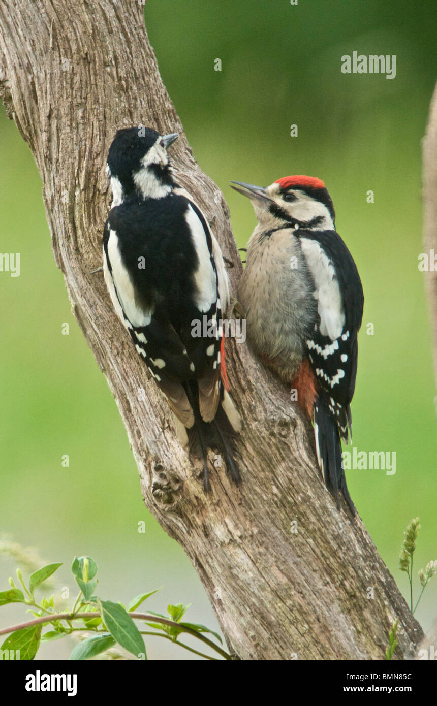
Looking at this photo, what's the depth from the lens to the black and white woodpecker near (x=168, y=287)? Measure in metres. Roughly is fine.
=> approximately 0.47 metres
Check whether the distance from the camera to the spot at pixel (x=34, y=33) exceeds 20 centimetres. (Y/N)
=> Y
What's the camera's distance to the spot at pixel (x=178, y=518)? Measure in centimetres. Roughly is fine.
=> approximately 47 centimetres
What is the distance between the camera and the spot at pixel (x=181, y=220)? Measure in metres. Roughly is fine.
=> approximately 0.48 metres
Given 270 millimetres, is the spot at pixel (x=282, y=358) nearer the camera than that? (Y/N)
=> N
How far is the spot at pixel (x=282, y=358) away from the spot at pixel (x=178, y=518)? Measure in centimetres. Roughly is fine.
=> approximately 12 centimetres
